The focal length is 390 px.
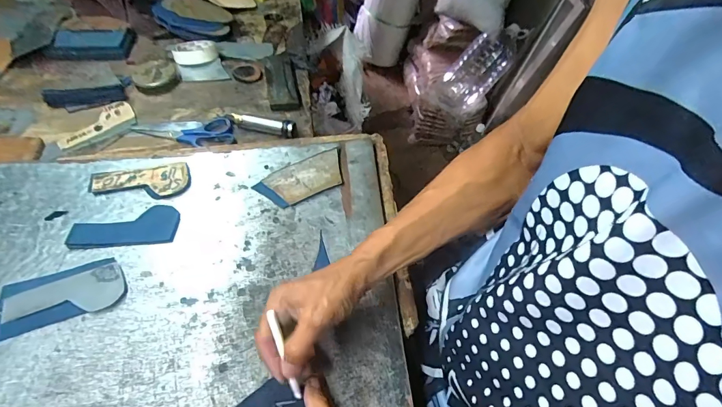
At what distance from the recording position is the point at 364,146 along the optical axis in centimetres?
60.4

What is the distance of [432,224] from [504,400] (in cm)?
17.5

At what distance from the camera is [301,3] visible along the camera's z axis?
1.005 meters

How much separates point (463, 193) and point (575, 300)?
0.614ft

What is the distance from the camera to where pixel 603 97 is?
0.213 m

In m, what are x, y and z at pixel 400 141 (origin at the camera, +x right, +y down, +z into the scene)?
(0.200, -0.313, 1.951)

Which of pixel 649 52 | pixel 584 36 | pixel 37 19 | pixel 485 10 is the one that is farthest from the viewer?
pixel 485 10

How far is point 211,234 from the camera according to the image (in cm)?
51.6

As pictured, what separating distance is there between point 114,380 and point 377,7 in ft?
6.573

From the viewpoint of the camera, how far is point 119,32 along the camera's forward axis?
79.9 cm

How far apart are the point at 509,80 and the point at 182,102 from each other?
1426 millimetres

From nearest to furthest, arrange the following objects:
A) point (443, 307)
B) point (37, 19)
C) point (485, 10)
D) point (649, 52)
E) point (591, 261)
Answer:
point (649, 52) → point (591, 261) → point (443, 307) → point (37, 19) → point (485, 10)

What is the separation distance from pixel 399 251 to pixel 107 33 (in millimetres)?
784

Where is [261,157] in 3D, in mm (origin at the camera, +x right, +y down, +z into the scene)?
(-152, -70, 593)

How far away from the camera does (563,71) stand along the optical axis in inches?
63.62

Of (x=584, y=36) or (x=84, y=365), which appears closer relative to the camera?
(x=84, y=365)

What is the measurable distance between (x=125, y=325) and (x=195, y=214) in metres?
0.158

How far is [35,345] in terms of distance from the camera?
427 millimetres

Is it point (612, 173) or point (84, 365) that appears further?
point (84, 365)

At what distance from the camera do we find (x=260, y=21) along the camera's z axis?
3.014 ft

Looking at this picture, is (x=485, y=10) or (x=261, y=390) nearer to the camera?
(x=261, y=390)

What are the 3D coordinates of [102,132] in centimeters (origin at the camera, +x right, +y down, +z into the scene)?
(-43.2, -11.9, 65.2)

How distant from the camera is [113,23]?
32.18 inches
